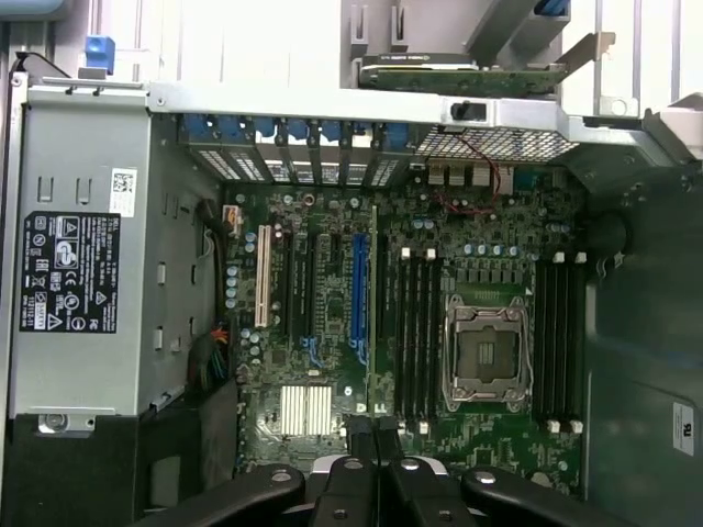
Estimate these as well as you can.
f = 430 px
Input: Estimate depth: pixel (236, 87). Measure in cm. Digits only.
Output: 23.0
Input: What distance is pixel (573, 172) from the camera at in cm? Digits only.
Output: 34.3
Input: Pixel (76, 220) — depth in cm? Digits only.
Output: 22.8
